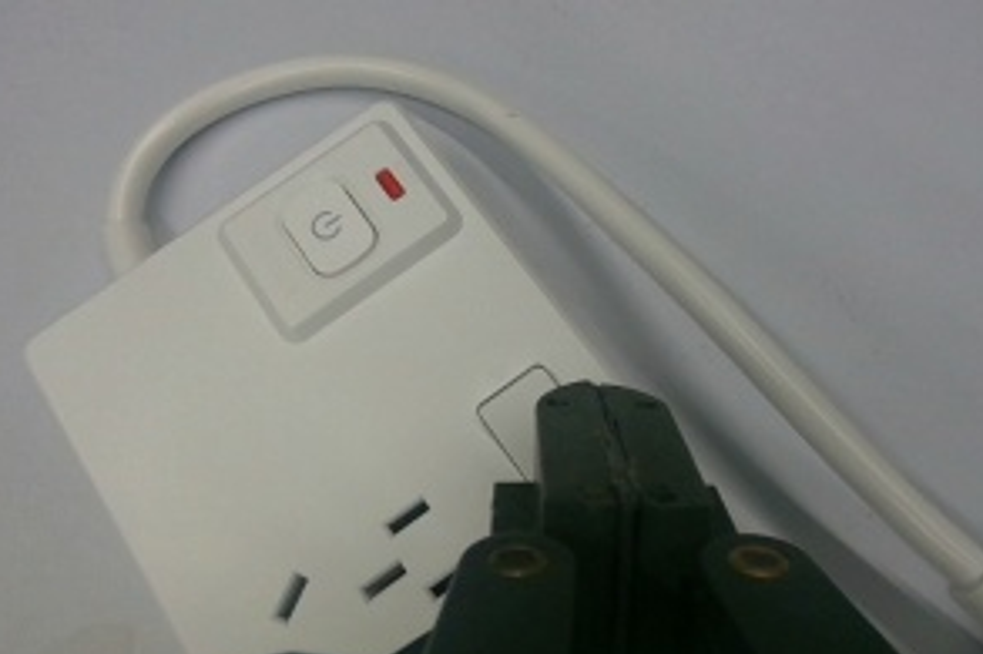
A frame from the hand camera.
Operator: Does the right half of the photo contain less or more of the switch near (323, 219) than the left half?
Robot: Less.
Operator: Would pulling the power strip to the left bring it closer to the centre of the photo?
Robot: No.
